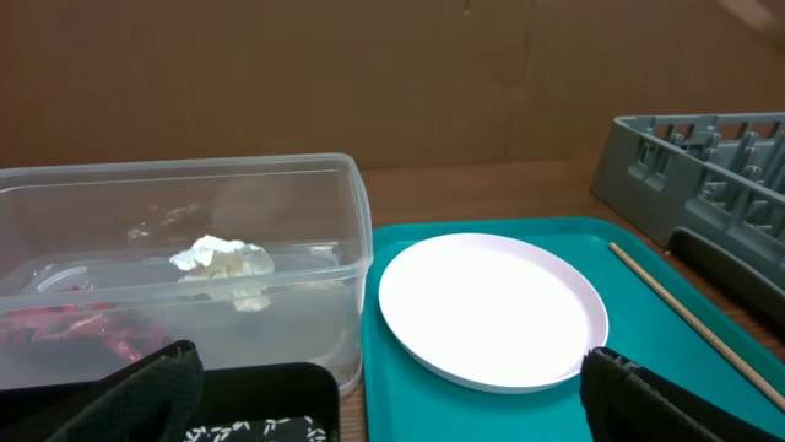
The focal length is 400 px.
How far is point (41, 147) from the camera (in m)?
0.54
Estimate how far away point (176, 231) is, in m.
0.40
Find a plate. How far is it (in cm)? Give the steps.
Location: (494, 313)
Edge pixels: (380, 285), (605, 341)
Size in the image = √((605 − 380)² + (341 − 285)²) = 232 px
Actual size ≈ 18.1 cm
Depth = focal length × actual size / size in the image = 400 × 18.1 / 232 = 31.2 cm
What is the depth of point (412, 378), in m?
0.29
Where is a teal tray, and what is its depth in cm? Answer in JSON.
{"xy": [423, 409], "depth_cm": 26.6}
